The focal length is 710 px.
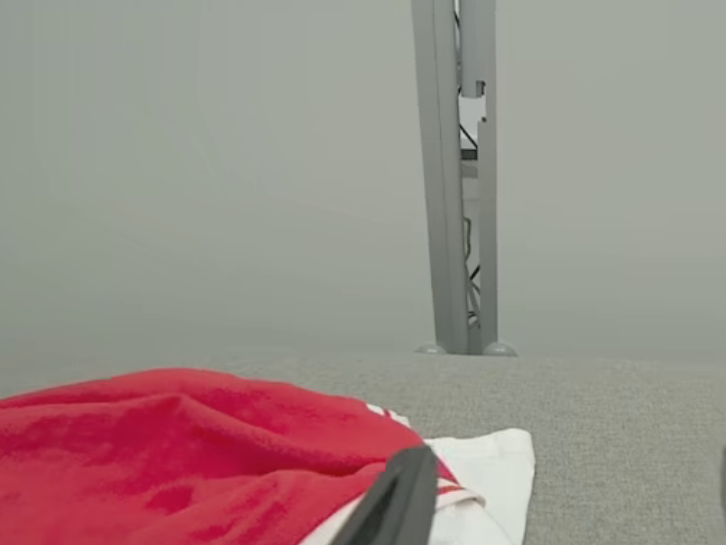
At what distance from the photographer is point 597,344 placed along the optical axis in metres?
0.712

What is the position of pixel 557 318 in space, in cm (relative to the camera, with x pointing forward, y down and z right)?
(71.9, 4.6, 19.6)

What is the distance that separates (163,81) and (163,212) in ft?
0.398

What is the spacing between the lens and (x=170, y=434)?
0.323 meters

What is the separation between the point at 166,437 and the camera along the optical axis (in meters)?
0.323

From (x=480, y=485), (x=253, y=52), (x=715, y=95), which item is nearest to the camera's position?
(x=480, y=485)

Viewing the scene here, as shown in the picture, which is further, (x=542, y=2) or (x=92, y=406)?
(x=542, y=2)

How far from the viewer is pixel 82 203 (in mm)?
782

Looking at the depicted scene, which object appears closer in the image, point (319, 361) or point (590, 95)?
point (319, 361)

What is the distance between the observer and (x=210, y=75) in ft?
2.326

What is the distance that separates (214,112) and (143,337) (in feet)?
0.807

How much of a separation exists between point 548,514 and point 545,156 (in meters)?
0.441

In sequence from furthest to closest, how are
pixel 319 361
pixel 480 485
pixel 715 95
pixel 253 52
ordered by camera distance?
1. pixel 253 52
2. pixel 715 95
3. pixel 319 361
4. pixel 480 485

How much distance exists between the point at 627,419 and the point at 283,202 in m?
0.448

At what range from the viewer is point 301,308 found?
2.528ft

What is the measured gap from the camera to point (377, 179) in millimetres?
704

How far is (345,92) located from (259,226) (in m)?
0.156

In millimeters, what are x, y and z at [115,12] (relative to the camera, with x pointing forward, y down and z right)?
(710, -220, -202)

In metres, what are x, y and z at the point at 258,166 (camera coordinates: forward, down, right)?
(0.727, -0.096, -0.091)

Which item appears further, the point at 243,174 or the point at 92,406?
the point at 243,174

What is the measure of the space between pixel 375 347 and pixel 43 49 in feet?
1.284

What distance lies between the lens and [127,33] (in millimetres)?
714

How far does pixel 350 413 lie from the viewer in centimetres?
30.4
